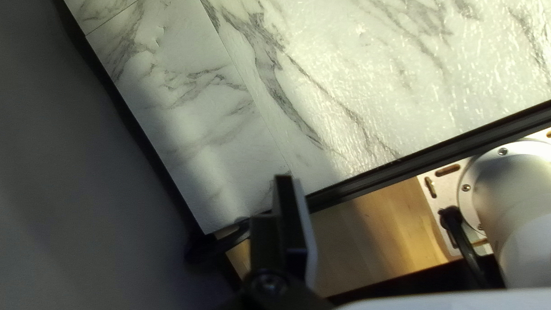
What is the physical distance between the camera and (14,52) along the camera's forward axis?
51.0 cm

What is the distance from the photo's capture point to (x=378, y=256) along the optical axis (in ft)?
2.090

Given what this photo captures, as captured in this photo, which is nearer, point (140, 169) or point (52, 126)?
point (52, 126)

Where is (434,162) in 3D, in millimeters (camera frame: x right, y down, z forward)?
(181, 9, 563)

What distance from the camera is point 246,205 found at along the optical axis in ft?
2.087

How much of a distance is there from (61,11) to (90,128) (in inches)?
6.01

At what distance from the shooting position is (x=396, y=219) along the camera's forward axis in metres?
0.615

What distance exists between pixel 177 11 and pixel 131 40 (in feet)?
0.231

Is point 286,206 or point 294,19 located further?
point 294,19

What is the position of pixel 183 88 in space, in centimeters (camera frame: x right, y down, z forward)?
(-11.5, -8.3, 59.5)

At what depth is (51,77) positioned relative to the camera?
1.790 ft

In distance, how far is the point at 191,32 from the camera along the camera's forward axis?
0.570 metres

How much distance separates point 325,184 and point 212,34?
0.752 feet

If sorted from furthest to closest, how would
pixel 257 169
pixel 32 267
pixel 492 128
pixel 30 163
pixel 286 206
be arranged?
pixel 257 169 → pixel 492 128 → pixel 30 163 → pixel 32 267 → pixel 286 206

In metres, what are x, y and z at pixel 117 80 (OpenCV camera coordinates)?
(-0.203, -0.096, 0.605)

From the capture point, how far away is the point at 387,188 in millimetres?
602

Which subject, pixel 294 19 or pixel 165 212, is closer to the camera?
pixel 294 19

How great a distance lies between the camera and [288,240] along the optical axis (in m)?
0.114

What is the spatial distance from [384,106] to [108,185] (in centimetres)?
33.9

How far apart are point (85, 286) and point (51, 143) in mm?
162

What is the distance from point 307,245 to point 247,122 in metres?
0.489

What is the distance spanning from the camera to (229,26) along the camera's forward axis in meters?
0.561

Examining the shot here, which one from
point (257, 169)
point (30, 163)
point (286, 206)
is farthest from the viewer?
point (257, 169)
